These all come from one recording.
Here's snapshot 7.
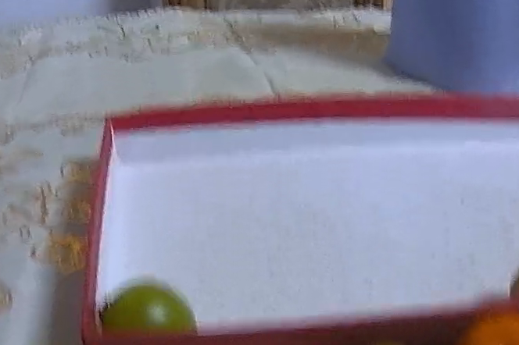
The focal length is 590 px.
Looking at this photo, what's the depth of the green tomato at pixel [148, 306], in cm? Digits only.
20.9
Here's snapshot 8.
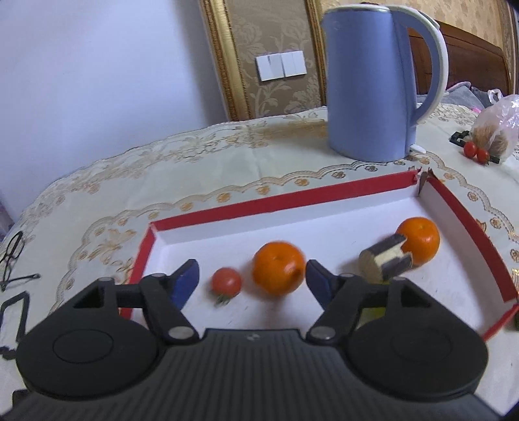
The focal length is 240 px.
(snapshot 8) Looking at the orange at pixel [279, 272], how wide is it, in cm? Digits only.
4.3
